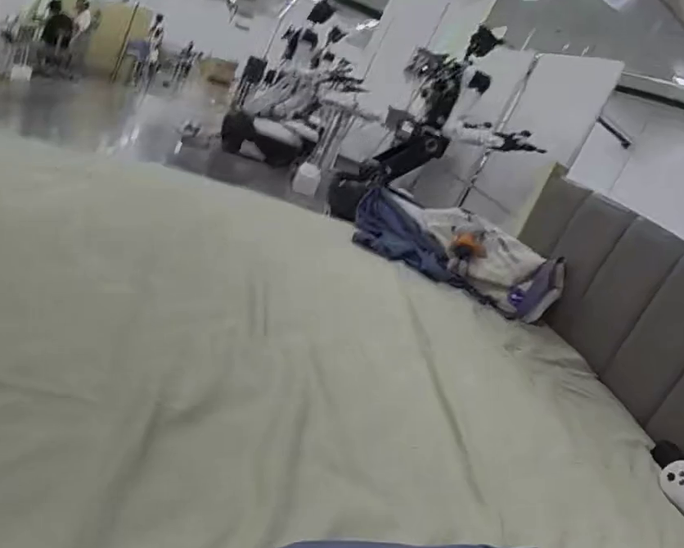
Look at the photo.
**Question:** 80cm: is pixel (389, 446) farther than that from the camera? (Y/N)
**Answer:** N

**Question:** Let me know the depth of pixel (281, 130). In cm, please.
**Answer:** I'd say 409.2cm.

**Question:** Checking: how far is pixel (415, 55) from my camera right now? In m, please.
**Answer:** About 5.682m from the camera.

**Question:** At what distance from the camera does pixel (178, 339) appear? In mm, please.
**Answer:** The camera is 407mm from pixel (178, 339).

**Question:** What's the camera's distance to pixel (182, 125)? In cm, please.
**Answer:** 451.2cm.

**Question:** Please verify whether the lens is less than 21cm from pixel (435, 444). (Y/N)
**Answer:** N

